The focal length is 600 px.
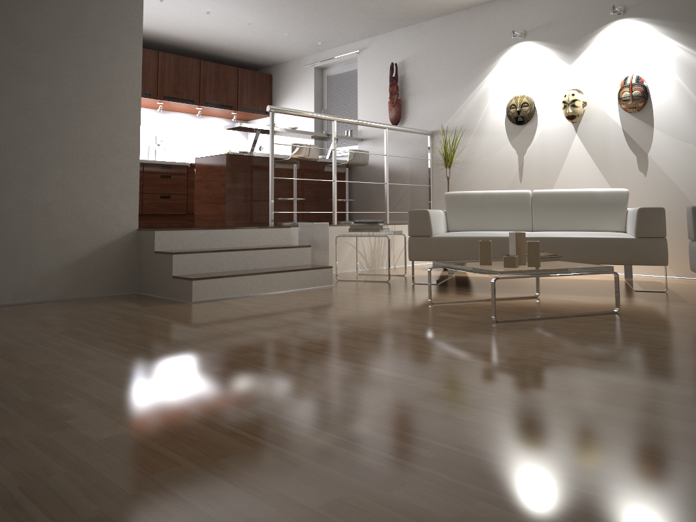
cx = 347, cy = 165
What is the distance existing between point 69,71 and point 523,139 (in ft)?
13.7

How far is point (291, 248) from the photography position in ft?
15.1

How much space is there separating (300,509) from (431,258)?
3.47m

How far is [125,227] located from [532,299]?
2.79 m

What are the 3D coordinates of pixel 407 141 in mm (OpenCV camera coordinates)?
(706, -286, 7064)

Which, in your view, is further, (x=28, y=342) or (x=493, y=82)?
(x=493, y=82)

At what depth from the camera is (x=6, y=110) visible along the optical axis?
3.70m

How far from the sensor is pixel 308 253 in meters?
4.71

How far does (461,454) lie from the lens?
1.32m

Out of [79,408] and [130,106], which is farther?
[130,106]

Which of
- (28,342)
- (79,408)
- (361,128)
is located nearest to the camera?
(79,408)

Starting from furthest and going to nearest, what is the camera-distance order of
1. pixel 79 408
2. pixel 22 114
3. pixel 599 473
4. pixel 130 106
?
pixel 130 106 > pixel 22 114 > pixel 79 408 > pixel 599 473

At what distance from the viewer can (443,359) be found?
2.20 metres

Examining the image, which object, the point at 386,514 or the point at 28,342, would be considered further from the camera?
the point at 28,342

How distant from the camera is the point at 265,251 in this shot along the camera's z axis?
174 inches

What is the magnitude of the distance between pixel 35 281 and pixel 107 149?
0.97 meters

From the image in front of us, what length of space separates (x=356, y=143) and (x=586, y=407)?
20.8 feet

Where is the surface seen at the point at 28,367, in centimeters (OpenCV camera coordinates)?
(-114, 72, 212)

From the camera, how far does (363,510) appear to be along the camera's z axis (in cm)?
107

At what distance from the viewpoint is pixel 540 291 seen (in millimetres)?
4148

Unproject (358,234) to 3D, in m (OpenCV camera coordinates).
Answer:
(0.09, 0.56, 4.90)

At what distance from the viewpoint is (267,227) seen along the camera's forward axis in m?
4.76

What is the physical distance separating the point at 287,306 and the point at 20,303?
1.67 metres
